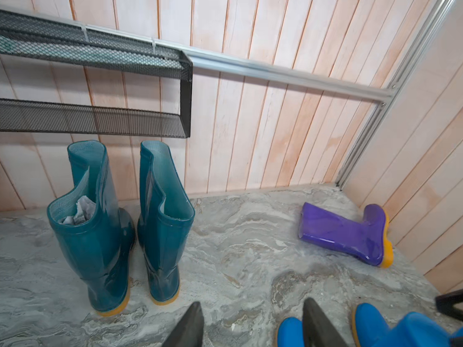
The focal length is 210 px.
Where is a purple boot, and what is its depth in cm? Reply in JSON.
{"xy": [329, 230], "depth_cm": 62.9}
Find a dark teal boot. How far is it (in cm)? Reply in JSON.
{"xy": [166, 218], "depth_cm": 24.4}
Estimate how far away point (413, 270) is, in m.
0.66
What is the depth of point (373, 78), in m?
0.70
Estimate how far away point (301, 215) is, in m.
0.68
